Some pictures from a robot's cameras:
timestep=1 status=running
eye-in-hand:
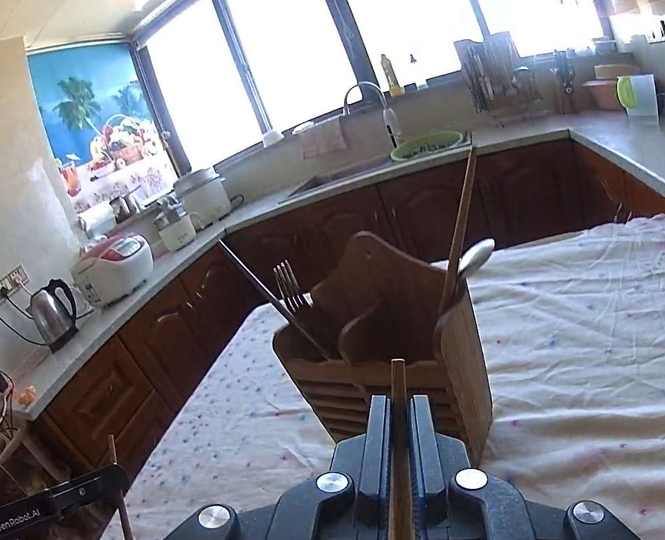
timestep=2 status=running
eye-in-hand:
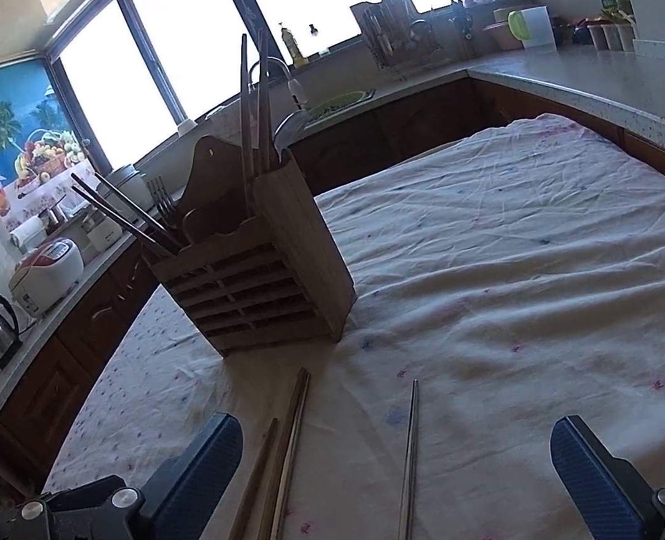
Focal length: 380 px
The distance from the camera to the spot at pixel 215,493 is 9.0 centimetres.
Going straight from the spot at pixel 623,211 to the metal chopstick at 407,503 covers 28.6 centimetres.
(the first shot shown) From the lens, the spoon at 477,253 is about 24.6 centimetres away.
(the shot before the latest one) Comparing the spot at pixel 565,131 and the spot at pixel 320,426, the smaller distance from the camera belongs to the spot at pixel 320,426.
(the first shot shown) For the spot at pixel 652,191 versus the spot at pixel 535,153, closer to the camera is the spot at pixel 652,191.
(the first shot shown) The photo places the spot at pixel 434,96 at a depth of 162.3 centimetres.
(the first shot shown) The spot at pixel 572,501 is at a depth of 19.4 centimetres.
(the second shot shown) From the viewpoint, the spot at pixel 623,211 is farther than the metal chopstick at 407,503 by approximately 9.4 centimetres.
